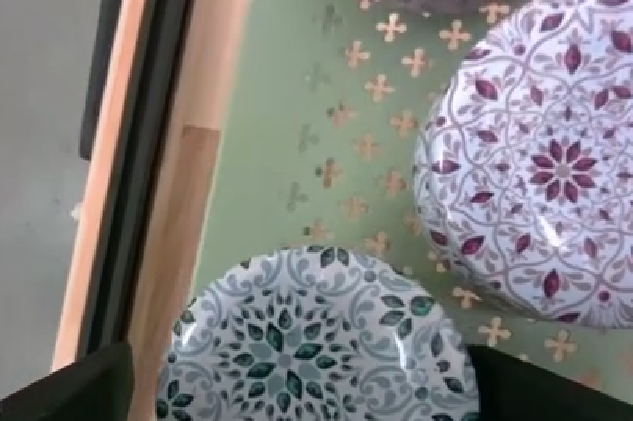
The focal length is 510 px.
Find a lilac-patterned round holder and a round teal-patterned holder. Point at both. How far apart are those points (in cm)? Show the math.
Lilac-patterned round holder: at (593, 154), depth ≈ 9.2 cm
Round teal-patterned holder: at (320, 401), depth ≈ 8.6 cm
Difference in the image plane ≈ 6.7 cm
Depth difference = 9.2 - 8.6 = 0.6 cm
Total distance = sqrt(difference in the image plane^2 + depth difference^2) = sqrt(6.7^2 + 0.6^2) = 6.7 cm
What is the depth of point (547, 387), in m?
0.082
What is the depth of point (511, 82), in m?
0.094
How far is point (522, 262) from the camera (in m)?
0.095
